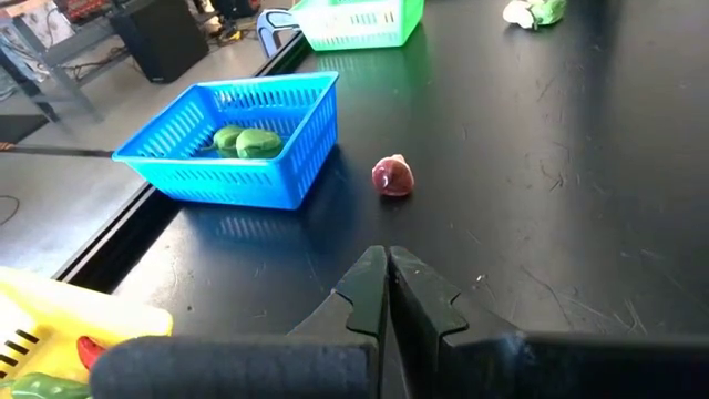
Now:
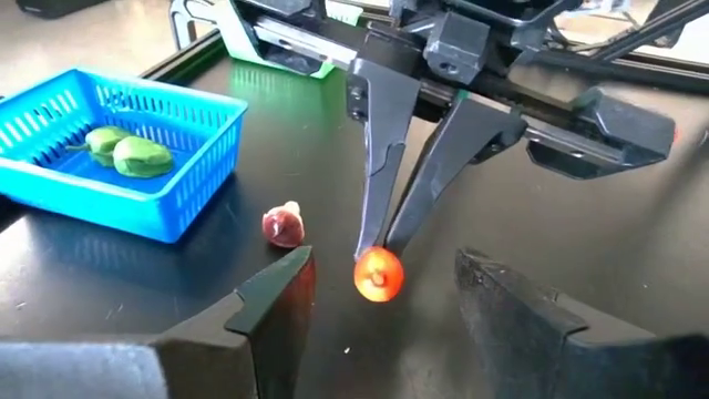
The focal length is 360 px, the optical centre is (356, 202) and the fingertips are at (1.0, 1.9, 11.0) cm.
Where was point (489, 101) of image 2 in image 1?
out of view
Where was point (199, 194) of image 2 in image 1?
[311, 161]
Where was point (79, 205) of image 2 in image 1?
[216, 188]
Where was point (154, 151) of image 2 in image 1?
[267, 137]
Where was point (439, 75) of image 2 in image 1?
out of view
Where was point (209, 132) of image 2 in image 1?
[309, 108]
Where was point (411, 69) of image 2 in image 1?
out of view
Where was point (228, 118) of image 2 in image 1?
[323, 89]
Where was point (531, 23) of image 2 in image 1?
out of view
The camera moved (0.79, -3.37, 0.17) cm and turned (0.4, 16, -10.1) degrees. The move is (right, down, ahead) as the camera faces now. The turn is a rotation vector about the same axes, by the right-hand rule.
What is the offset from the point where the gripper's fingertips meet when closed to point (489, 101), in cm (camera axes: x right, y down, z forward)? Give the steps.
In image 1: out of view, so can't triangulate
Depth by eye ≈ 14.2 cm
Right of the camera = (x − centre x) × depth ÷ focal length = (489 − 356) × 14.2 ÷ 360 = 5.2 cm
Down from the camera = (y − centre y) × depth ÷ focal length = (101 − 202) × 14.2 ÷ 360 = -4.0 cm
From the fingertips = (right, down, depth) − fingertips = (5.2, -4.0, 14.2) − (1.0, 1.9, 11.0) = (4.2, -5.9, 3.2) cm
Would the fingertips close on that exact spot? no
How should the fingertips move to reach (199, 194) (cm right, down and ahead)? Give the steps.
In image 1: (311, 161)
Lens distortion: small
Corrected for the turn = (311, 161) rotated by (-0.4, -16, 10.1) degrees = (212, 143)
Disparity in y = 143 − 194 = -51 px
Pixels from centre = 143 − 202 = -59 px
Depth = (focal length × move down − pixels from centre × move ahead) ÷ disparity = (360 × (-3.37) − (-59) × 0.17) ÷ (-51) = (-1213.2 − (-10.03)) ÷ (-51) = -1203.17 ÷ (-51) = 23.6 cm
Right of the camera = (x − centre x) × depth ÷ focal length = (199 − 356) × 23.6 ÷ 360 = -10.3 cm
Down from the camera = (y − centre y) × depth ÷ focal length = (194 − 202) × 23.6 ÷ 360 = -0.5 cm
From the fingertips = (right, down, depth) − fingertips = (-10.3, -0.5, 23.6) − (1.0, 1.9, 11.0) = (-11.3, -2.4, 12.6) cm
Would the fingertips close on that exact spot? no
